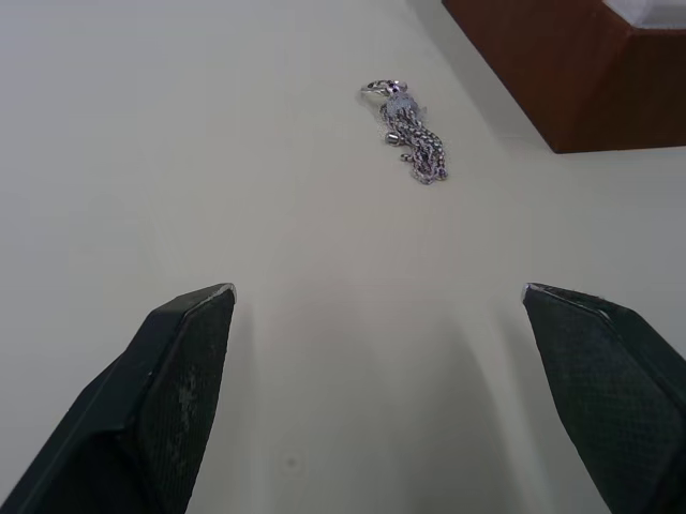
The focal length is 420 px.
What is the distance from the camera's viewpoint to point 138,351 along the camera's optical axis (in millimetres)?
65

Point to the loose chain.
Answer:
(408,131)

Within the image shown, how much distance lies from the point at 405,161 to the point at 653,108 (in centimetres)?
10.1

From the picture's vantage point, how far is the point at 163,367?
62 millimetres

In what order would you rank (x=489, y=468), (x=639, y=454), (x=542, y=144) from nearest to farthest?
(x=639, y=454), (x=489, y=468), (x=542, y=144)

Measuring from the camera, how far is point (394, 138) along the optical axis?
0.17 m

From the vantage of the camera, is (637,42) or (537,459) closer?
(537,459)

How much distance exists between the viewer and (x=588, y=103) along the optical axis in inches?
6.17

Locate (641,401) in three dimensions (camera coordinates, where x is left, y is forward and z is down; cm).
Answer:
(-4.5, 6.2, 2.2)

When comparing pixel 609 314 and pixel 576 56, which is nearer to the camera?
pixel 609 314

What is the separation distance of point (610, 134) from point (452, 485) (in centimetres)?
15.3

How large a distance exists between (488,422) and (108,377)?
89mm

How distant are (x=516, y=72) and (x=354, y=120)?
0.08 m

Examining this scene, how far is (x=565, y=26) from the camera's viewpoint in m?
0.16

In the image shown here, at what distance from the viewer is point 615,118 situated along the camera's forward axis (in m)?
0.17

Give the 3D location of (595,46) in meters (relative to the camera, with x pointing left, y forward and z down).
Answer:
(-0.089, 0.148, -0.074)

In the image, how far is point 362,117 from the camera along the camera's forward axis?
183 millimetres

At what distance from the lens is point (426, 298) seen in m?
0.13
